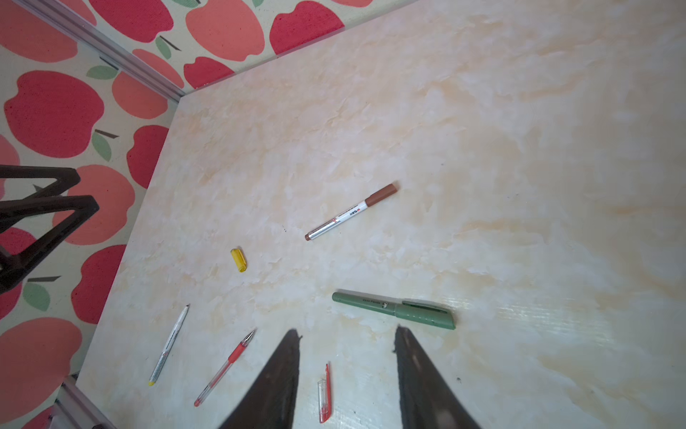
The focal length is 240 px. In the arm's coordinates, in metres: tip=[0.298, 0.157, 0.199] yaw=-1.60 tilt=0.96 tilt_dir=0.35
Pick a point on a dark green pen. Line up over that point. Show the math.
Dark green pen: pixel (425, 313)
Spot straight below the gripper: (427, 322)
Gap right in the picture ≈ -0.001 m
Gap up in the picture ≈ 0.008 m
Picture right, in the arm's axes = (cos(yaw), sin(yaw)) = (cos(-1.60), sin(-1.60)) = (-0.029, -1.000)
Picture up, in the arm's axes = (-sin(yaw), cos(yaw)) = (1.000, -0.029)
Move = gap right × picture right + gap up × picture up = -0.001 × (-0.029, -1.000) + 0.008 × (1.000, -0.029) = (0.008, 0.001) m
New position = tip + move = (0.298, 0.157) + (0.008, 0.001) = (0.306, 0.158) m
Length of the move = √(0.008² + 0.001²) = 0.008 m
Already lined up (within 0.02 m)? 0.008 < 0.02, so yes
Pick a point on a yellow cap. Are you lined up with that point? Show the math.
Yellow cap: pixel (237, 254)
Spot straight below the gripper: (427, 322)
Gap right in the picture ≈ -0.292 m
Gap up in the picture ≈ 0.095 m
Picture right, in the arm's axes = (cos(yaw), sin(yaw)) = (cos(-1.60), sin(-1.60)) = (-0.029, -1.000)
Picture up, in the arm's axes = (-sin(yaw), cos(yaw)) = (1.000, -0.029)
Move = gap right × picture right + gap up × picture up = -0.292 × (-0.029, -1.000) + 0.095 × (1.000, -0.029) = (0.103, 0.289) m
New position = tip + move = (0.298, 0.157) + (0.103, 0.289) = (0.401, 0.446) m
Length of the move = √(0.103² + 0.289²) = 0.307 m
Lined up (within 0.02 m)? 0.307 ≥ 0.02, so no
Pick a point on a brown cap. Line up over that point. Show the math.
Brown cap: pixel (382, 194)
Spot straight below the gripper: (427, 322)
Gap right in the picture ≈ -0.035 m
Gap up in the picture ≈ 0.138 m
Picture right, in the arm's axes = (cos(yaw), sin(yaw)) = (cos(-1.60), sin(-1.60)) = (-0.029, -1.000)
Picture up, in the arm's axes = (-sin(yaw), cos(yaw)) = (1.000, -0.029)
Move = gap right × picture right + gap up × picture up = -0.035 × (-0.029, -1.000) + 0.138 × (1.000, -0.029) = (0.139, 0.031) m
New position = tip + move = (0.298, 0.157) + (0.139, 0.031) = (0.437, 0.188) m
Length of the move = √(0.139² + 0.031²) = 0.142 m
Already lined up (within 0.02 m)? 0.142 ≥ 0.02, so no
